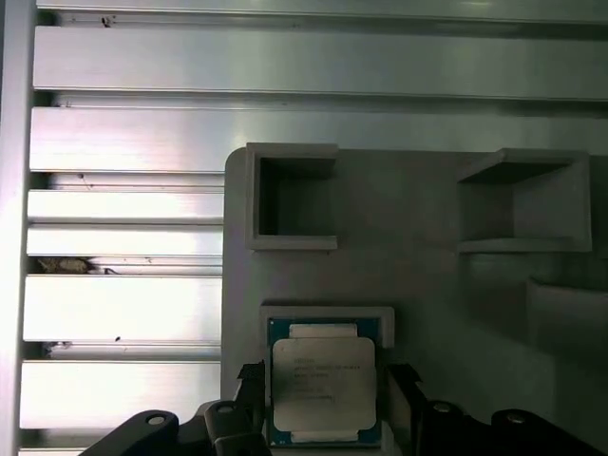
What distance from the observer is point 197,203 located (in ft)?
0.584

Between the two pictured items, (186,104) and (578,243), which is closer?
(578,243)

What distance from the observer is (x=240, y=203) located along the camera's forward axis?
0.172 m

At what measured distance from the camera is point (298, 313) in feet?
0.523

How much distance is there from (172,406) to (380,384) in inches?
3.77

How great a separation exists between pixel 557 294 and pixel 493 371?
0.149 ft

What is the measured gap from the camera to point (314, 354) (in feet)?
0.511

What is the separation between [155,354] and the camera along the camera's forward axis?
0.174 m

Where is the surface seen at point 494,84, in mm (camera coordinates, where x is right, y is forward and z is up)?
(94, 184, 74)

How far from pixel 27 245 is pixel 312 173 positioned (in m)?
0.139

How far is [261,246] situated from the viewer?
13.5 cm

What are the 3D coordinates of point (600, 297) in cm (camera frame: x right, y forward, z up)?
(10.8, 13.5, -2.4)

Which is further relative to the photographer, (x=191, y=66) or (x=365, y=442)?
(x=191, y=66)

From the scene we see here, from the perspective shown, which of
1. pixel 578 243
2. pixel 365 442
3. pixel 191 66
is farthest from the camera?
pixel 191 66

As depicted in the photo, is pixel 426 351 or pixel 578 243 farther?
pixel 426 351

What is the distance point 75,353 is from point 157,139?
108 millimetres

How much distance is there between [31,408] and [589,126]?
29.9 centimetres

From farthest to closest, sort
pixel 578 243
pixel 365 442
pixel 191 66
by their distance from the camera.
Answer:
pixel 191 66, pixel 365 442, pixel 578 243

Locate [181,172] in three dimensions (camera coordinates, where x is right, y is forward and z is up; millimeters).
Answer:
(-58, 178, 29)

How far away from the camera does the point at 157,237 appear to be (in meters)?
0.177

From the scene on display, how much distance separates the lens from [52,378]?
172 millimetres

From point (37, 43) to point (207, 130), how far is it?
0.092 meters

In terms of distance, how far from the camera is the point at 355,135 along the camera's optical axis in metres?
0.181
